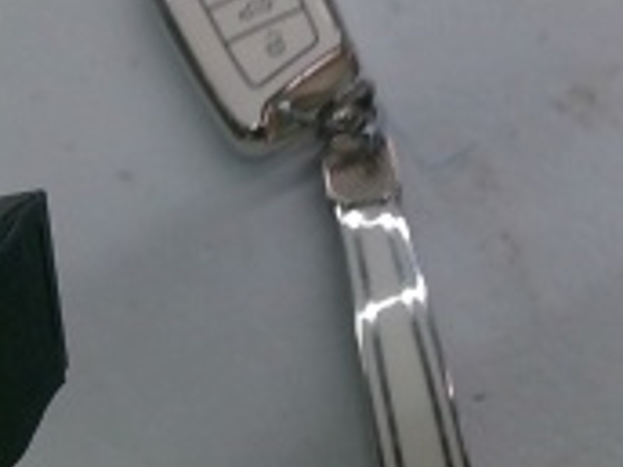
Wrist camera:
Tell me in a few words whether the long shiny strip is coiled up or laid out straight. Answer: laid out straight
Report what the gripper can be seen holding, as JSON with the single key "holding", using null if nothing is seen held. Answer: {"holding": null}
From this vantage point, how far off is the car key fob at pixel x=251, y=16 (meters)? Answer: 0.198
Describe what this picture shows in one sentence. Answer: A silver and white car key fob with a long shiny strap attached lies on a pale grey surface, with part of a dark green object at the left edge.
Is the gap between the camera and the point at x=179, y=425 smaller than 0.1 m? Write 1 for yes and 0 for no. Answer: 0
